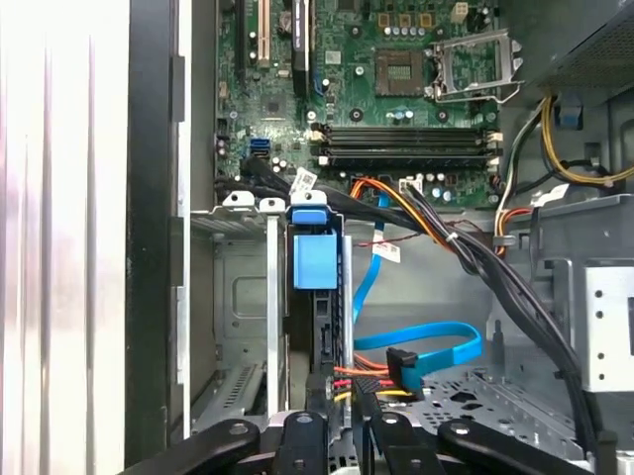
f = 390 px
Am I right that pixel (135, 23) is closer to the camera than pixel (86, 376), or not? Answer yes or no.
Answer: yes
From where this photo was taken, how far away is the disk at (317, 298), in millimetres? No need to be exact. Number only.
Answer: 196
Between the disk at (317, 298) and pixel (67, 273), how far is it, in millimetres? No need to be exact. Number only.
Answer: 266
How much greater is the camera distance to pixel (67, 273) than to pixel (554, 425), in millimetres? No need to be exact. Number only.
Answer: 106
